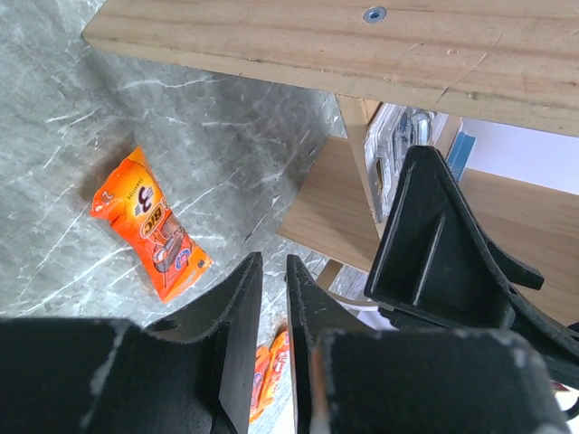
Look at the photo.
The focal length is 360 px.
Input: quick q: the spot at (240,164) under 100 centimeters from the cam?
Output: yes
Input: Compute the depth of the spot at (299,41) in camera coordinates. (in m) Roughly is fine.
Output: 0.16 meters
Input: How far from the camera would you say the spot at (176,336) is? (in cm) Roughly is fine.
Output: 7 centimeters
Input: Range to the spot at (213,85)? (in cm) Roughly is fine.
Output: 37 centimeters
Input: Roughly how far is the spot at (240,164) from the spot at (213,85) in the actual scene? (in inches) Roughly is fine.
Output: 4 inches
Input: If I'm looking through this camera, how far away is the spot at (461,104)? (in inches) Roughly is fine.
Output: 5 inches
